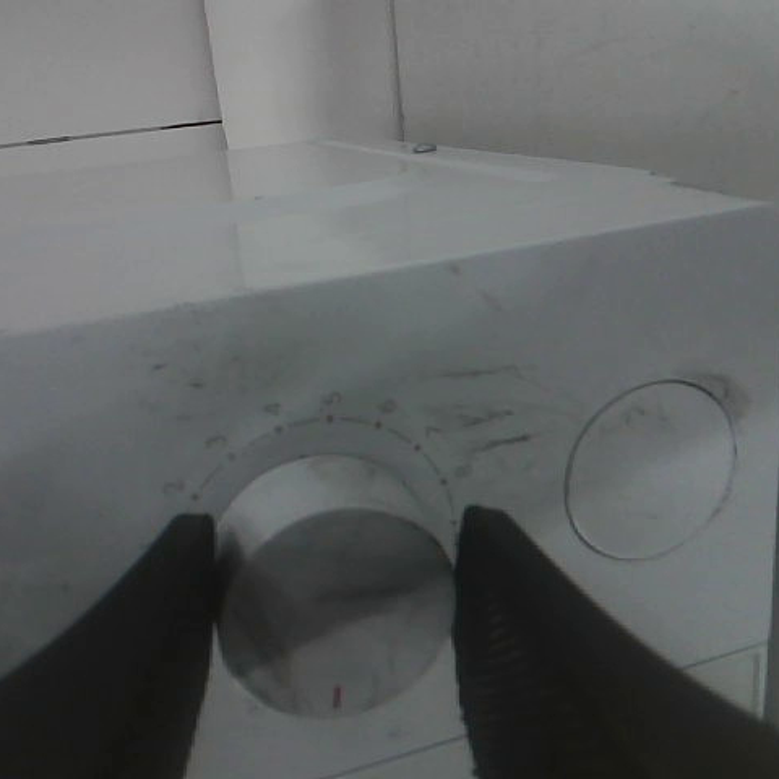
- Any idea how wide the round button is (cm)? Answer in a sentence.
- The round button is approximately 3.5 cm in width.
